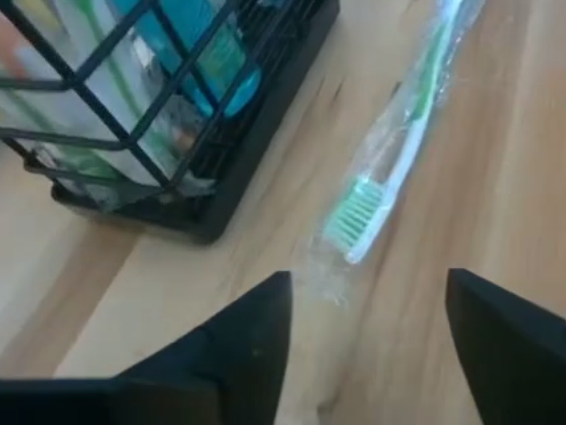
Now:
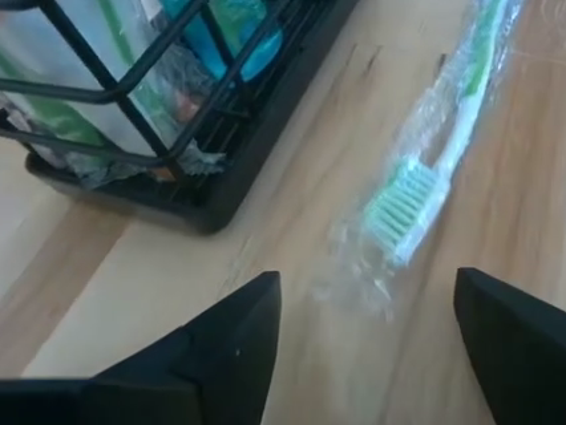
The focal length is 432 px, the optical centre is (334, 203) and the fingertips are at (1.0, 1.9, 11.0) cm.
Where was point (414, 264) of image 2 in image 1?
[366, 262]
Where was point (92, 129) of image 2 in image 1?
[108, 166]
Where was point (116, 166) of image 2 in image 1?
[127, 192]
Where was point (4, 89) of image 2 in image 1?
[39, 140]
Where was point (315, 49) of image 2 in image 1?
[288, 84]
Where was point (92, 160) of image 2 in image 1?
[108, 189]
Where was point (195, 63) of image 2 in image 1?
[187, 105]
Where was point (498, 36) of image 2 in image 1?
[441, 68]
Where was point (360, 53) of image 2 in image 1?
[329, 83]
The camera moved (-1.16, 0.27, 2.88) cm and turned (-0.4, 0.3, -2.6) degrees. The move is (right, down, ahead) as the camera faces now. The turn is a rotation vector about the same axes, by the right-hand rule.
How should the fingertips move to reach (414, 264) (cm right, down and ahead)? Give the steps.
In image 1: (366, 262)
Lens distortion: small
Without the rotation = (366, 262) rotated by (0.4, -0.3, 2.6) degrees = (361, 260)
Parallax in x = 361 - 414 = -53 px
Pixels from centre = 361 - 334 = 27 px
Depth = (focal length * move right - pixels from centre * move ahead) / parallax = (432 * (-1.16) - 27 * 2.88) / (-53) = (-501.12 - 77.76) / (-53) = -578.88 / (-53) = 10.9 cm
Right of the camera = (x - centre x) * depth / focal length = (414 - 334) * 10.9 / 432 = 2.0 cm
Down from the camera = (y - centre y) * depth / focal length = (264 - 203) * 10.9 / 432 = 1.5 cm
Offset = (right, down, depth) - fingertips = (2.0, 1.5, 10.9) - (1.0, 1.9, 11.0) = (1.0, -0.4, -0.1) cm
Between the fingers? yes
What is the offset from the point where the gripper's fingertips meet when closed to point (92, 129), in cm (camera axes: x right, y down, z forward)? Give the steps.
In image 1: (108, 166)
Lens distortion: small
Without the rotation = (108, 166) rotated by (0.4, -0.3, 2.6) degrees = (107, 153)
Parallax in y = 153 - 129 = 24 px
Pixels from centre = 153 - 203 = -50 px
Depth = (focal length * move down - pixels from centre * move ahead) / parallax = (432 * 0.27 - (-50) * 2.88) / 24 = (116.64 - (-144)) / 24 = 260.64 / 24 = 10.9 cm
Right of the camera = (x - centre x) * depth / focal length = (92 - 334) * 10.9 / 432 = -6.1 cm
Down from the camera = (y - centre y) * depth / focal length = (129 - 203) * 10.9 / 432 = -1.9 cm
Offset = (right, down, depth) - fingertips = (-6.1, -1.9, 10.9) - (1.0, 1.9, 11.0) = (-7.1, -3.8, -0.1) cm
Between the fingers? no
